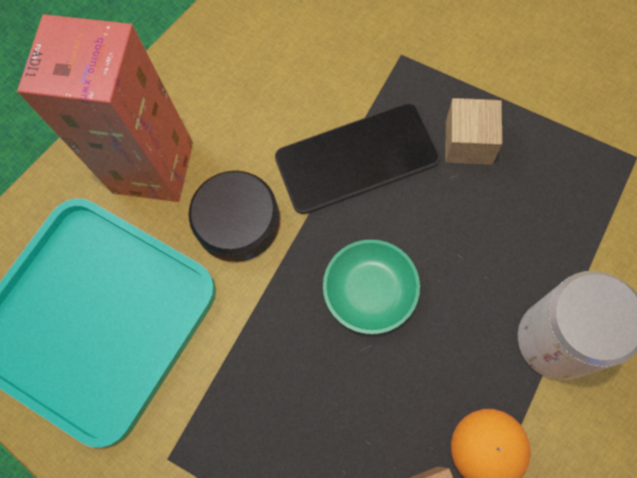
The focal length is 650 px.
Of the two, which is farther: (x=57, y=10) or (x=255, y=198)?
(x=57, y=10)

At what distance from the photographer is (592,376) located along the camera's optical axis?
0.59 metres

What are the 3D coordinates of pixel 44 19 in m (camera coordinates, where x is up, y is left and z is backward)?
(0.166, 0.207, -0.496)

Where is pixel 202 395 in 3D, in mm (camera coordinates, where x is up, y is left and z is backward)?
(-143, 106, -600)

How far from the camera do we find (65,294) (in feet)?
2.08

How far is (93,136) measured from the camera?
1.752 ft

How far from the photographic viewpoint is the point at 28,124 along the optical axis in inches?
64.65

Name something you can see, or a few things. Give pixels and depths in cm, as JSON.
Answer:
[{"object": "bowl", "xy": [371, 286], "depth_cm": 61.8}, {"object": "box", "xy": [108, 105], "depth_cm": 47.7}, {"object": "can", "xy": [234, 215], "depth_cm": 61.5}]

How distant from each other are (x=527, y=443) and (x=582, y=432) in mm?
78

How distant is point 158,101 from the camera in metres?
0.57

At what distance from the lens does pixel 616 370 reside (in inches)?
23.13

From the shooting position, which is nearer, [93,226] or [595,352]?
[595,352]

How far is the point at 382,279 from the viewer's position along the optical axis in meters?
0.62

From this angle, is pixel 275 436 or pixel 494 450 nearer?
pixel 494 450

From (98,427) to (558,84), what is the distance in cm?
56.6

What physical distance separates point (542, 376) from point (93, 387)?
1.348 feet

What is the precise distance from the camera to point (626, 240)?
2.049 feet

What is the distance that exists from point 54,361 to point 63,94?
266mm
